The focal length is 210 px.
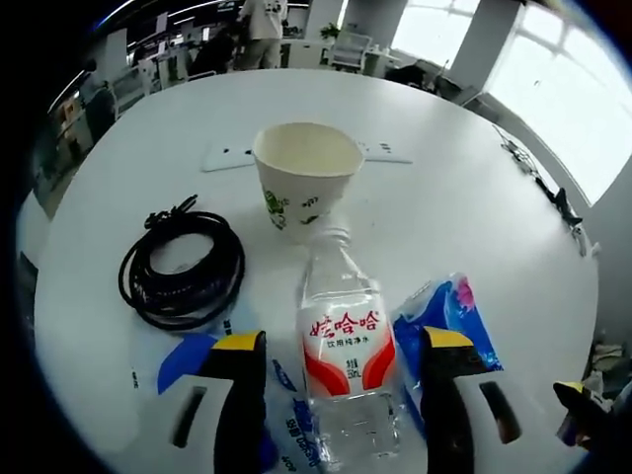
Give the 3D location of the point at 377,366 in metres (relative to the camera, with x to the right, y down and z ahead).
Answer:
(0.019, 0.059, 0.086)

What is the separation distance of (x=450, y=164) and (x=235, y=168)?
34.8cm

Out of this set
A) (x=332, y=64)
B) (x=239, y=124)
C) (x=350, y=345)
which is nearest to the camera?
(x=350, y=345)

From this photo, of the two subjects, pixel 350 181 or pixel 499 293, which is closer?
pixel 350 181

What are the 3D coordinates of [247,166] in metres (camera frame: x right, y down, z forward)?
(-0.105, -0.090, 0.216)

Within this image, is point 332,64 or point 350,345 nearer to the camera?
point 350,345

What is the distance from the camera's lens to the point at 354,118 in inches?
13.14

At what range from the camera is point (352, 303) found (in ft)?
0.339

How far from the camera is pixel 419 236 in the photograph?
0.686 ft

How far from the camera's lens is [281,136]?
0.440 ft

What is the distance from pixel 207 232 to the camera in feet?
0.516

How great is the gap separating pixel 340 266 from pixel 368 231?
0.280ft

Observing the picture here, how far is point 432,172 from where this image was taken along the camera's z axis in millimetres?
287

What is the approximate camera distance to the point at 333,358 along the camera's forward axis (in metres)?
0.087

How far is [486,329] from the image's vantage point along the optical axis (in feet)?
0.539

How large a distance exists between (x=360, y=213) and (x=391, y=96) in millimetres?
508

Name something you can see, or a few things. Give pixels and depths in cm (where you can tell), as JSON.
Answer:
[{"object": "paper cup", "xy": [304, 178], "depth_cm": 11.2}, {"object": "clear plastic water bottle", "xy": [346, 346]}, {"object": "white power strip", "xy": [231, 155], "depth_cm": 22.2}, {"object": "standing person", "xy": [259, 30]}, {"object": "coiled black cable", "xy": [183, 266]}, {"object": "blue packet", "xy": [450, 311], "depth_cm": 14.4}]

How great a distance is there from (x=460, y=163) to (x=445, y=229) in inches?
8.41
